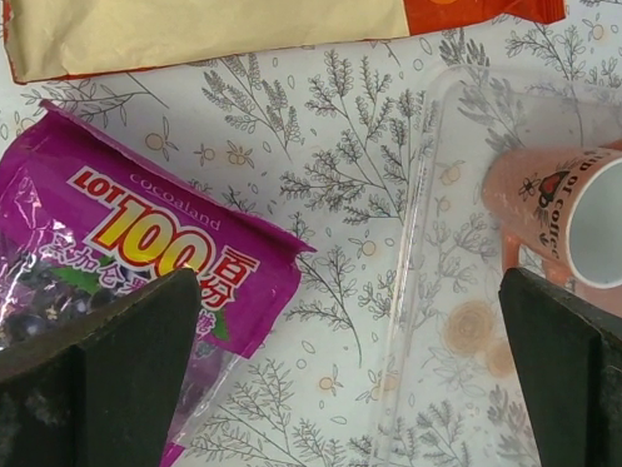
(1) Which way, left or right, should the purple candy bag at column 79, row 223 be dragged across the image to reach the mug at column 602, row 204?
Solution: right
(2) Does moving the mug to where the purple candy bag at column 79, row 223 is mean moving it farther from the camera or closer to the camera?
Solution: closer
